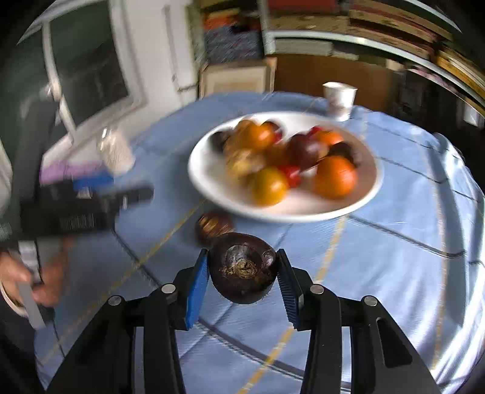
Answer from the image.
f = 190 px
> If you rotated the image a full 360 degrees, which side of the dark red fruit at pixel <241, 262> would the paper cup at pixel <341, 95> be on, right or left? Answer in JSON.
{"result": "right"}
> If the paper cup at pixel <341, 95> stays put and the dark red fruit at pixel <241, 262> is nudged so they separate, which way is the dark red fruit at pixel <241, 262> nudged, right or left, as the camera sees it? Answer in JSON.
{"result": "left"}
